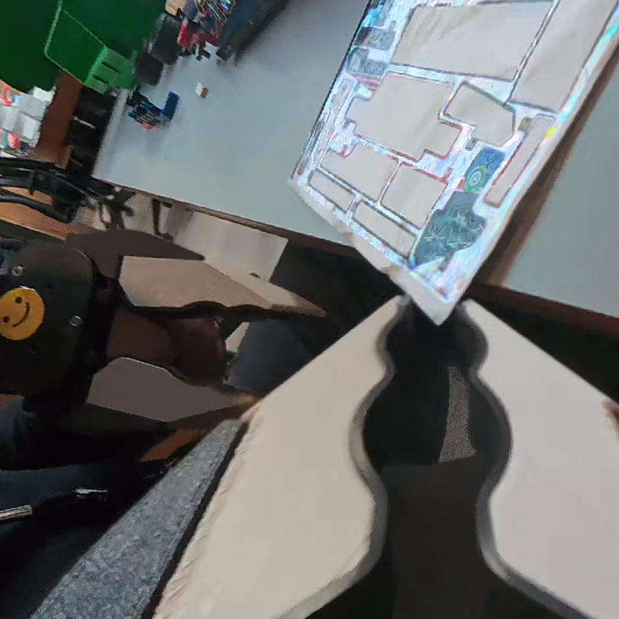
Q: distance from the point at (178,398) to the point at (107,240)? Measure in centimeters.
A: Estimated: 8.2 cm.
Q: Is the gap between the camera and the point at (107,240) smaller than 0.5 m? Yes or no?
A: yes
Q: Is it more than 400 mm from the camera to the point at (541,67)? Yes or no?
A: no
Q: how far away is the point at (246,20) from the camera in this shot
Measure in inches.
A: 15.8 in from the camera.
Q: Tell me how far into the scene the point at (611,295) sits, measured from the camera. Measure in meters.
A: About 0.105 m from the camera.
